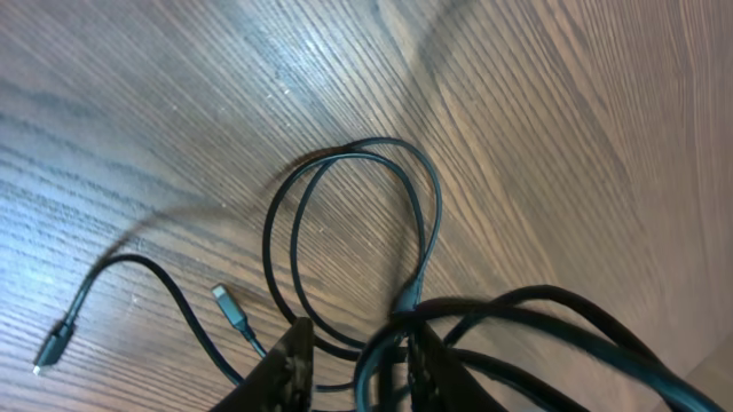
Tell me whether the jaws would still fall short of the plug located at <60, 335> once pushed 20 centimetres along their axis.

Nope.

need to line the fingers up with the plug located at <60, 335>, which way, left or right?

Left.

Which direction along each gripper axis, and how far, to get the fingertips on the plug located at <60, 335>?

18.8 centimetres left, 9.8 centimetres down and 9.6 centimetres forward.

